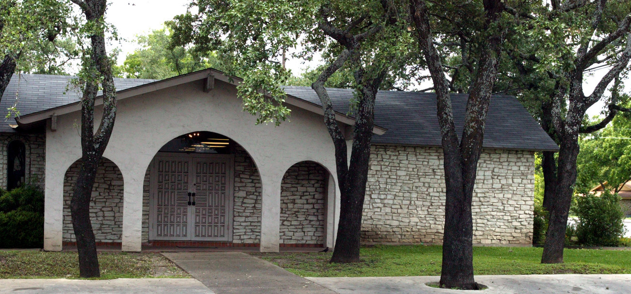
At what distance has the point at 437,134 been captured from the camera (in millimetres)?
19975

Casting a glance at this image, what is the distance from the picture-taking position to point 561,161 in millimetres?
15363

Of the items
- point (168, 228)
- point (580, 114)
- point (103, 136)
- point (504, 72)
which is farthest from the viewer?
point (504, 72)

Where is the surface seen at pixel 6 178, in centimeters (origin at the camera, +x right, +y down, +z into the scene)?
(-777, 78, 1735)

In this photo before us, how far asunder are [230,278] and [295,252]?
529 cm

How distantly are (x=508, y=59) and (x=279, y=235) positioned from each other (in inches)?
411

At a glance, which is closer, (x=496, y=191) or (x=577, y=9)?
(x=577, y=9)

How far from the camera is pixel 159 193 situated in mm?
18062

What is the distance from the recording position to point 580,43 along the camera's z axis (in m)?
13.9

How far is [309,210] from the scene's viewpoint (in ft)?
62.7

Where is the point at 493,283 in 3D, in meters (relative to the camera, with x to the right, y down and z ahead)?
(3.10, 2.39, 12.47)

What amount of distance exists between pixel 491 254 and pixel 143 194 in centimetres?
883

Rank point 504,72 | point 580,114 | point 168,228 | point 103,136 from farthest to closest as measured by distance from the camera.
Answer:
point 504,72 > point 168,228 > point 580,114 > point 103,136

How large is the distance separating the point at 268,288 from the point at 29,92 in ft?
36.2

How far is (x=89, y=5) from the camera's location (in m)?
11.8

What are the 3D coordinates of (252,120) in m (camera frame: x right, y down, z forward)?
(-1.51, -0.62, 16.93)

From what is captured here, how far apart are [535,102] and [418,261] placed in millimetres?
12469

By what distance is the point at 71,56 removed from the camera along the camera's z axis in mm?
11033

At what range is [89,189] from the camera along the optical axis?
11.9m

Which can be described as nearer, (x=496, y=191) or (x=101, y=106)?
(x=101, y=106)

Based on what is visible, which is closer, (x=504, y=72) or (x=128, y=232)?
(x=128, y=232)

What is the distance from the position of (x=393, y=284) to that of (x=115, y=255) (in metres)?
6.49

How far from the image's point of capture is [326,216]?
18.8m
